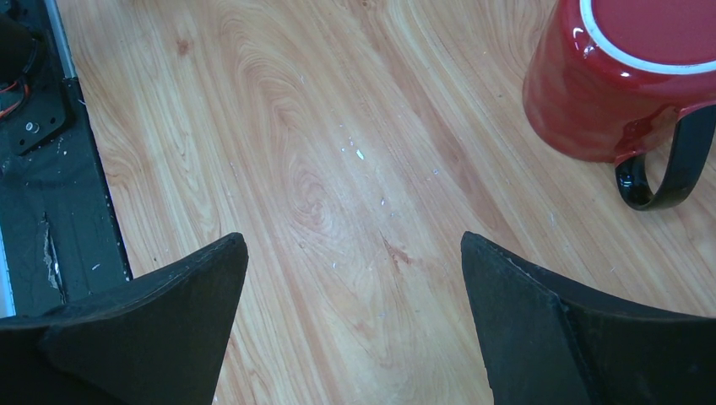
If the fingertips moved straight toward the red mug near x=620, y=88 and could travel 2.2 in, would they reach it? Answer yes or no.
No.
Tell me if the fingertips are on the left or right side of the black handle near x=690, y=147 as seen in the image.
left
